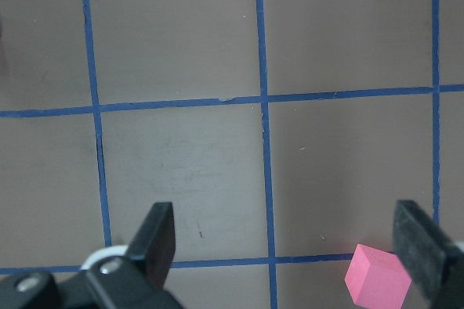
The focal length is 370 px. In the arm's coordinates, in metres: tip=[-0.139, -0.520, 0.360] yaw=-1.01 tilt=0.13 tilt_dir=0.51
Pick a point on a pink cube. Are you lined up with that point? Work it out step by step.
Pink cube: pixel (377, 277)
Going straight down, the gripper lands at: (269, 128)
Error right in the picture ≈ 0.131 m
Error up in the picture ≈ -0.184 m
Picture right, in the arm's axes = (cos(yaw), sin(yaw)) = (cos(-1.01), sin(-1.01)) = (0.532, -0.847)
Picture up, in the arm's axes = (-sin(yaw), cos(yaw)) = (0.847, 0.532)
Move = error right × picture right + error up × picture up = 0.131 × (0.532, -0.847) + (-0.184) × (0.847, 0.532) = (-0.086, -0.209) m
Goal = tip + move = (-0.139, -0.520) + (-0.086, -0.209) = (-0.225, -0.729) m
Distance to move = √((-0.086)² + (-0.209)²) = 0.226 m
Lined up (within 0.02 m)? 0.226 ≥ 0.02, so no
